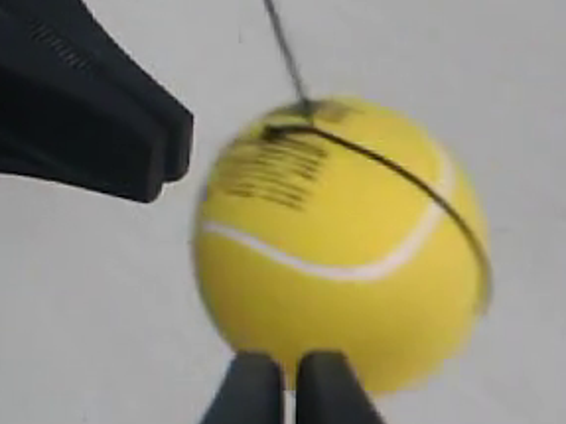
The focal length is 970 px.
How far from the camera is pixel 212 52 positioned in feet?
2.119

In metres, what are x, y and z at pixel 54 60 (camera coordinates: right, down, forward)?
(-0.053, -0.035, 0.226)

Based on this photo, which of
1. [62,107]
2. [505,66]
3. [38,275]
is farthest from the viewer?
[505,66]

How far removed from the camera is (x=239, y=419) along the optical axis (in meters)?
0.098

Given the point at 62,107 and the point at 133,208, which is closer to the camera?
the point at 62,107

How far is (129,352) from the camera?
445 mm

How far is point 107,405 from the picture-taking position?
0.423 meters

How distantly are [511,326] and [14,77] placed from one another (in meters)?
0.263

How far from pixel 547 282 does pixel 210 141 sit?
0.219 metres

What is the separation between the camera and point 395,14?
0.643 metres

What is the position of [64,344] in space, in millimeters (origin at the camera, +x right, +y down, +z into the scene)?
(-101, 61, 456)

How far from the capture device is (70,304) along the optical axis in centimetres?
47.7

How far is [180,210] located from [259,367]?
412 mm

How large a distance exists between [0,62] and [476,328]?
10.22 inches

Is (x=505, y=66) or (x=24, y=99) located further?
(x=505, y=66)

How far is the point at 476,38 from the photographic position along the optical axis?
1.983ft

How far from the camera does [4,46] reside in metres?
0.226

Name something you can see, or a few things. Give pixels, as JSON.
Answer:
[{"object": "ball", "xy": [342, 245]}]
